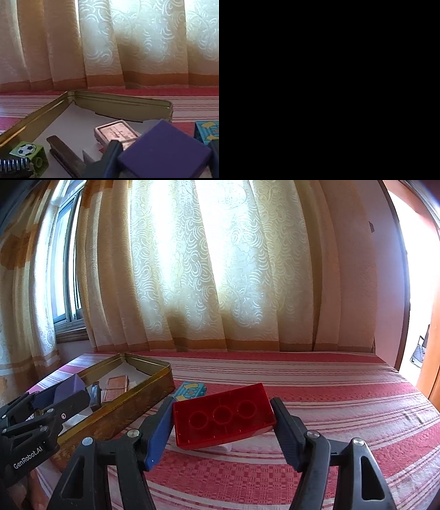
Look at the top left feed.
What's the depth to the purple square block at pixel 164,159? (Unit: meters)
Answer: 0.097
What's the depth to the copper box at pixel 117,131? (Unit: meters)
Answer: 0.237
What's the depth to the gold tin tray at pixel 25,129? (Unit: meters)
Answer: 0.282
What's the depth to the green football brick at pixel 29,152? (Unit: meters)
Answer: 0.227
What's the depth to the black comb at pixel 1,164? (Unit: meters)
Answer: 0.189
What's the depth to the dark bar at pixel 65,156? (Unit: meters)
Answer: 0.231
